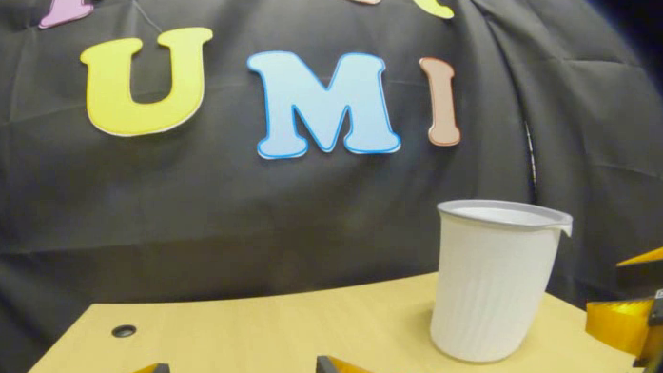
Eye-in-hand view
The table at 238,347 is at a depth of 44.7 centimetres.
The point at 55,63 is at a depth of 51.1 centimetres.
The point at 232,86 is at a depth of 70.5 centimetres.
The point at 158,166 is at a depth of 62.4 centimetres.
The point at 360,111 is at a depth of 81.6 centimetres.
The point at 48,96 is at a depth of 50.5 centimetres.
